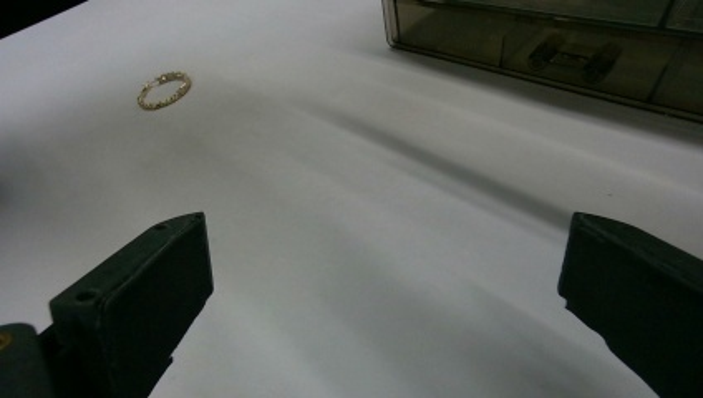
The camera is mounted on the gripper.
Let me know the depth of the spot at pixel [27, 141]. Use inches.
10.8 in

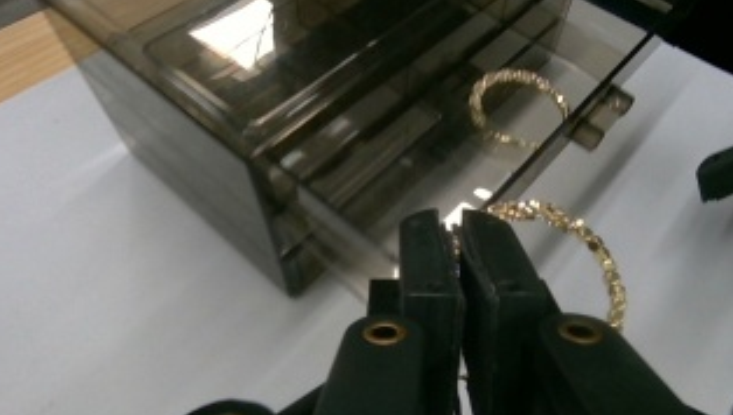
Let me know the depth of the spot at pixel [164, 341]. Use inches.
9.1 in

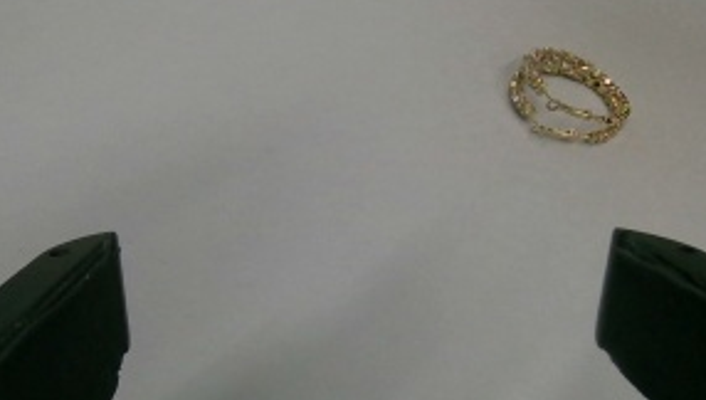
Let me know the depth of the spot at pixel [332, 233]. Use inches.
6.5 in

